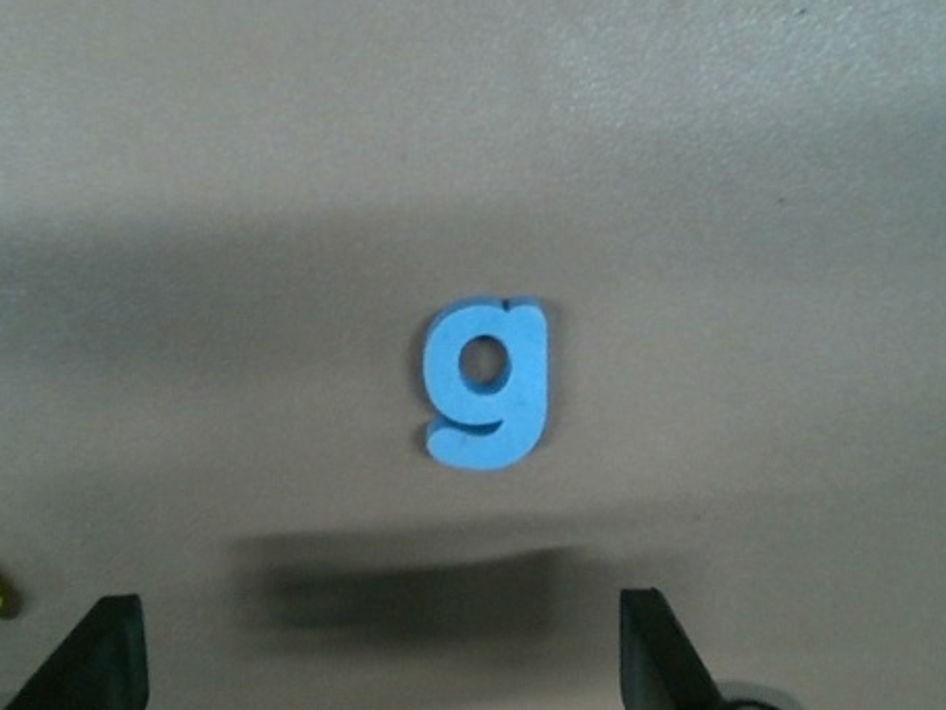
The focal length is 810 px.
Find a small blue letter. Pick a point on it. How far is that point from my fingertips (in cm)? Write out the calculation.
Where the fingertips would meet: pixel (385, 602), depth ≈ 16.4 cm
Small blue letter: pixel (486, 429), depth ≈ 16.0 cm
Ahead = object depth − fingertip depth = 16.0 − 16.4 = -0.4 cm
Right of the fingertips ≈ 2.0 cm
Down from the fingertips ≈ -3.6 cm
Straight-line distance = √(ahead² + right² + down²) = √((-0.4)² + 2.0² + (-3.6)²) = 4.1 cm
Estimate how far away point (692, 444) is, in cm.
16.4
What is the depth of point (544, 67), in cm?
15.2
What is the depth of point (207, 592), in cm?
17.0
